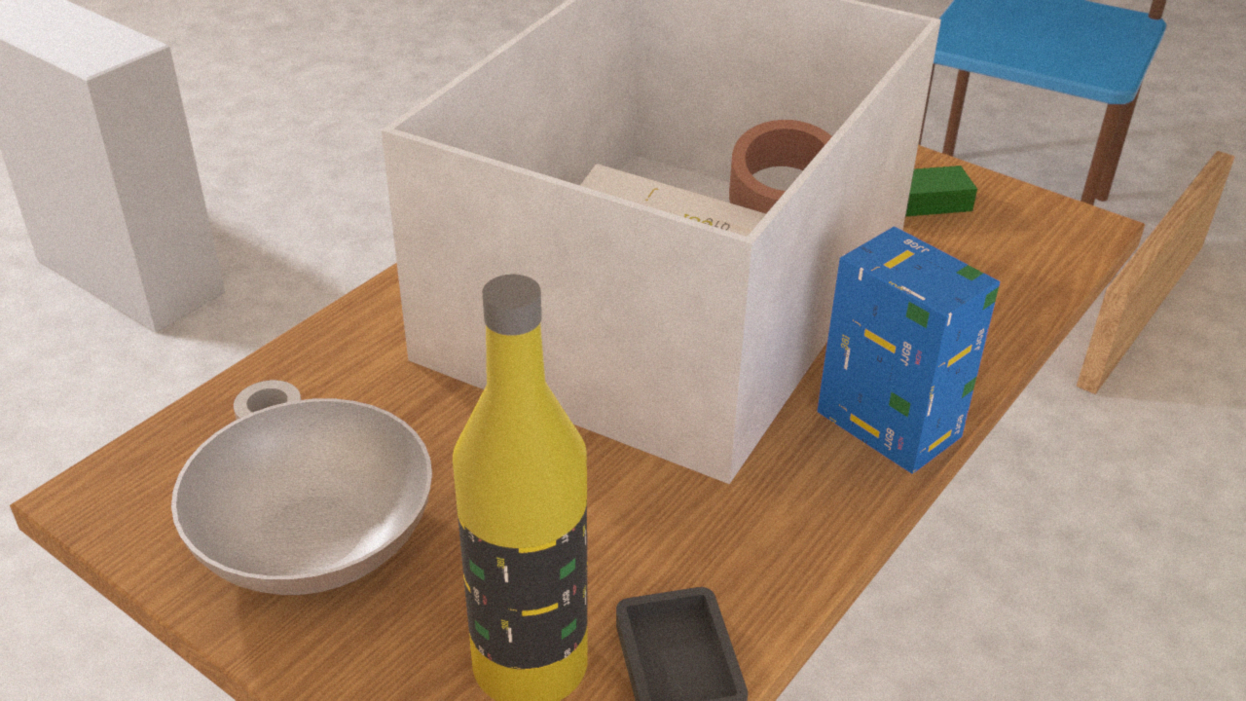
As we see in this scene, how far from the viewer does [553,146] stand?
1.176 m

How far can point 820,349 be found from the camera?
109.3 cm

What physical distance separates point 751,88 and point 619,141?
151mm

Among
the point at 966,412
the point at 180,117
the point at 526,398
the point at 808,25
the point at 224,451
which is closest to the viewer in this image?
the point at 526,398

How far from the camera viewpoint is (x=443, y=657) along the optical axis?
0.839 metres

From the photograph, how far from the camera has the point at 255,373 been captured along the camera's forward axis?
1.062 meters

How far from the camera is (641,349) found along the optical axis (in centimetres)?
93.5

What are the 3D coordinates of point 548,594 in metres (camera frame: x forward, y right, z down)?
(0.745, -0.044, 0.143)

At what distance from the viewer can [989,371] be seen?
42.45 inches

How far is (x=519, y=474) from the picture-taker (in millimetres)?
688

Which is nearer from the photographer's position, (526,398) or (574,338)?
(526,398)

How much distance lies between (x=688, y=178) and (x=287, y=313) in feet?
5.057

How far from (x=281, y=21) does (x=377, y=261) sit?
130.4cm

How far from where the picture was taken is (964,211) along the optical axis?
4.174ft

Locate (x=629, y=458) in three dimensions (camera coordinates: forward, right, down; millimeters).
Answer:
(990, 5, 84)

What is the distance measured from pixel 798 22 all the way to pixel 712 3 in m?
0.088

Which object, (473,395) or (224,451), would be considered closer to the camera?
(224,451)
